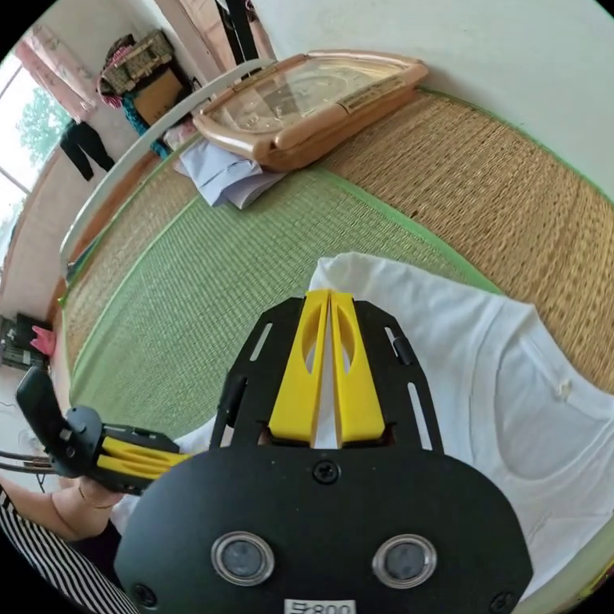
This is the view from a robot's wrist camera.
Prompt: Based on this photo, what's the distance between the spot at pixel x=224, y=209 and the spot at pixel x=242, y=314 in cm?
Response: 16.3 cm

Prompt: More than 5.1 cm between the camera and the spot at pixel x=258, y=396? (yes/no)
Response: yes

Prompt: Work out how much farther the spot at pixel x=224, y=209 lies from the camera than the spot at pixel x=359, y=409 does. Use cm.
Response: 22.4 cm

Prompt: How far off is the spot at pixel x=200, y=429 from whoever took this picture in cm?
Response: 20.6 cm

